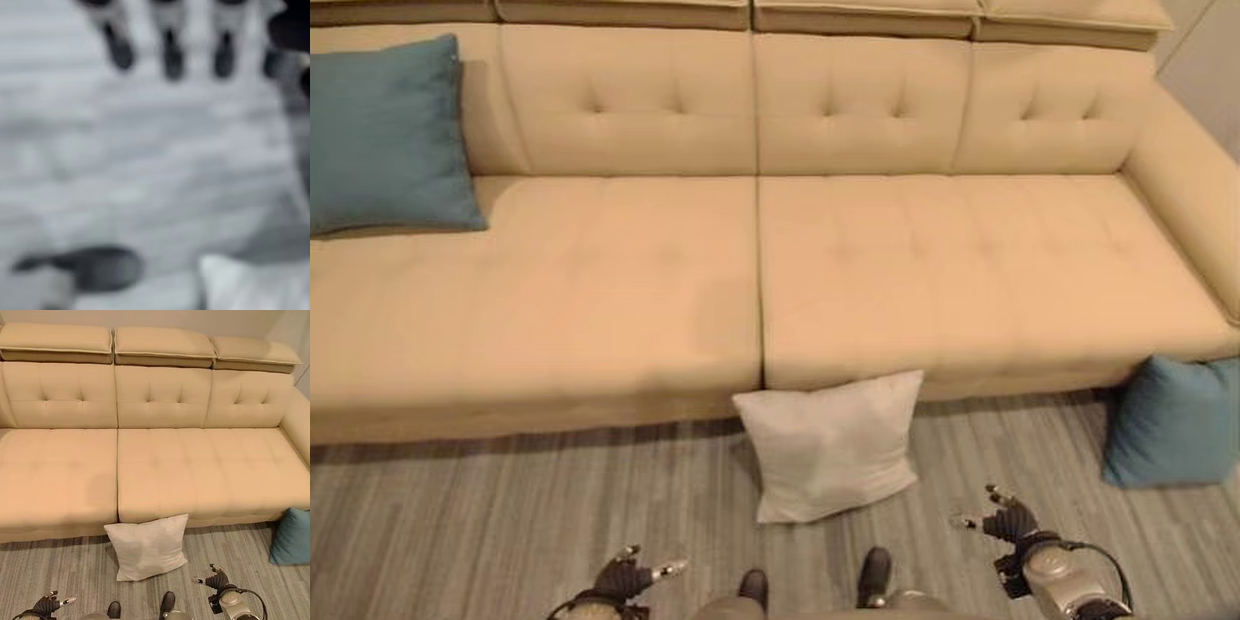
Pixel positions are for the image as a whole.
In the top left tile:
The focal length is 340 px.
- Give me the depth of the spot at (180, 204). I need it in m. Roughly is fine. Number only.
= 0.61
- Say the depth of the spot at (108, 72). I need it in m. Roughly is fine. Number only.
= 0.63
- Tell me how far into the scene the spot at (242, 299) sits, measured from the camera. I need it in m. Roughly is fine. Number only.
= 0.48
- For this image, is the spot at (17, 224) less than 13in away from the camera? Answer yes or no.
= no
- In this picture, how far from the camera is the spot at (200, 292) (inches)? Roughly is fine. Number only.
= 23
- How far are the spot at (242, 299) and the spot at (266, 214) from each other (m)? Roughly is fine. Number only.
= 0.18
